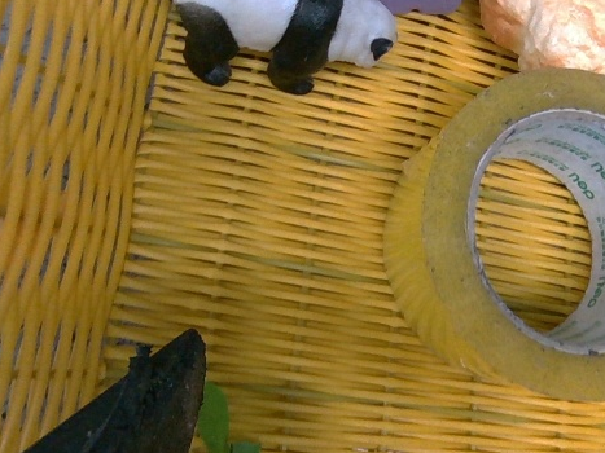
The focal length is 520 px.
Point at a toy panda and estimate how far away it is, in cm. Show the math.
Location: (277, 16)
Edge pixels: (176, 9), (397, 31)
Apparent size = √((397 − 176)² + (31 − 9)²) = 222 px
Real size ≈ 7.4 cm
Distance from the camera = focal length × real size / apparent size = 520 × 7.4 / 222 = 17.3 cm
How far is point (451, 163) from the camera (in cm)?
15.9
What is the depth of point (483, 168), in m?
0.16
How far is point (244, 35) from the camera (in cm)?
17.1
